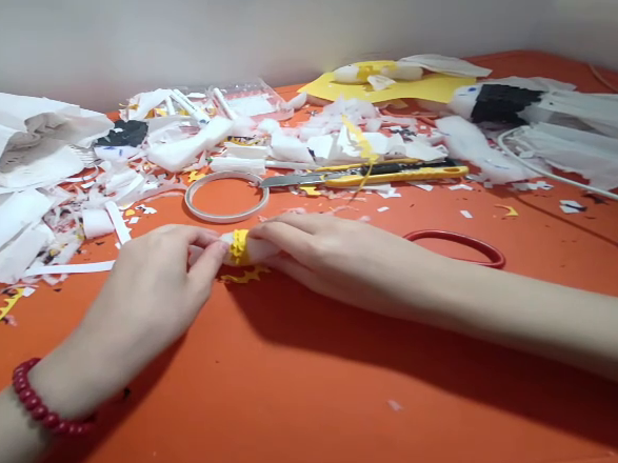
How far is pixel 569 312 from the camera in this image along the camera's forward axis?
208 millimetres

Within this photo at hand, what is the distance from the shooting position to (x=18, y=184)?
278 mm

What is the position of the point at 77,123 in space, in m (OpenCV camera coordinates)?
(-0.297, -0.180, 0.347)

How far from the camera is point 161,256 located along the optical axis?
0.576 feet

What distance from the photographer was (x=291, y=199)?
0.33 metres

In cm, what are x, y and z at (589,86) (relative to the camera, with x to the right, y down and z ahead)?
(33.4, -24.1, 48.0)

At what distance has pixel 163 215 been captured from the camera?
1.010 ft

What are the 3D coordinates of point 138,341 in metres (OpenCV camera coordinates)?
(-0.077, 0.067, 0.154)

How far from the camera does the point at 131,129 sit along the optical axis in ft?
1.23

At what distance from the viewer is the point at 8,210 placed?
25.5 cm

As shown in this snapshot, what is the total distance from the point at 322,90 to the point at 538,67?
0.957ft

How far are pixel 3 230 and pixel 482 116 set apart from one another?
50.6 cm

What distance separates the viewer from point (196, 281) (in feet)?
0.65

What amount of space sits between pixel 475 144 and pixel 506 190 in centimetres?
6.4

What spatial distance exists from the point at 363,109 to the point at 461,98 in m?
0.10

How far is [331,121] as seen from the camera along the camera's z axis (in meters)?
0.42

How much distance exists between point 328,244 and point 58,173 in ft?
1.07

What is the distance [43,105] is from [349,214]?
0.34 meters
